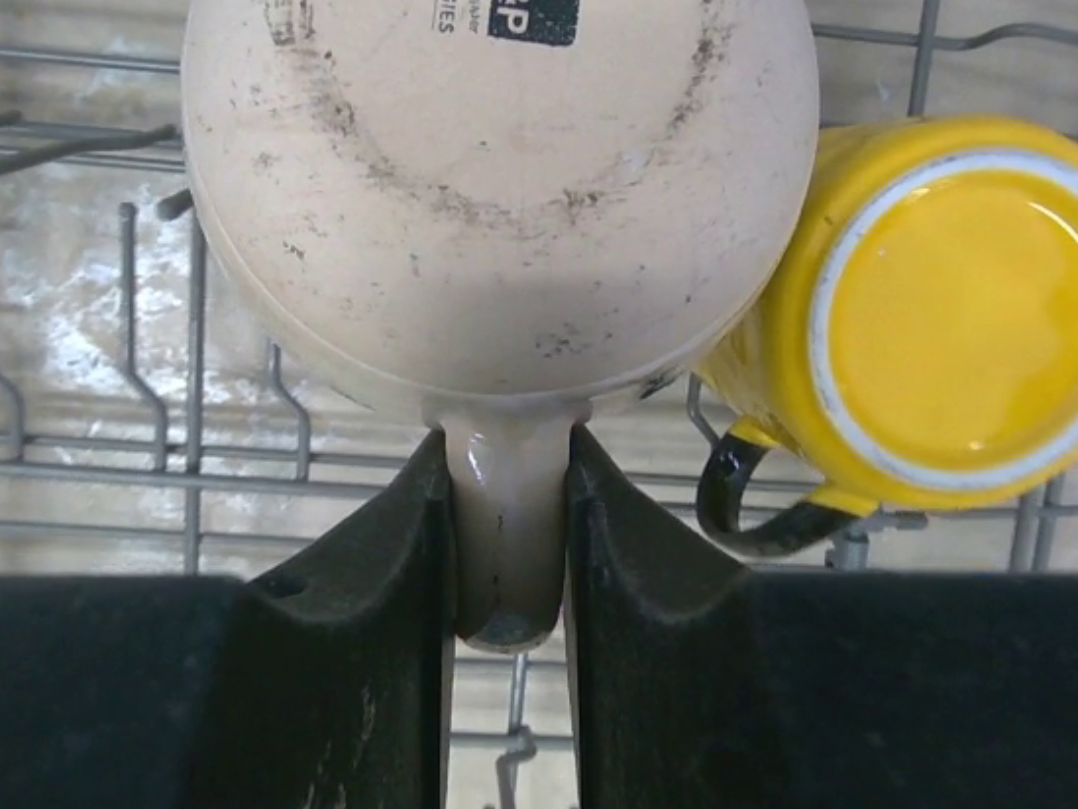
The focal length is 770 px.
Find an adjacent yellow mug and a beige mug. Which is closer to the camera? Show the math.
Adjacent yellow mug: pixel (965, 315), depth ≈ 15.6 cm
Beige mug: pixel (503, 130), depth ≈ 10.4 cm
Depths: 10.4 < 15.6
Closer: beige mug
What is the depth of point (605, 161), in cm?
10.4
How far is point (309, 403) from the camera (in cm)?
26.1
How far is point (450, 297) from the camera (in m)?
0.105
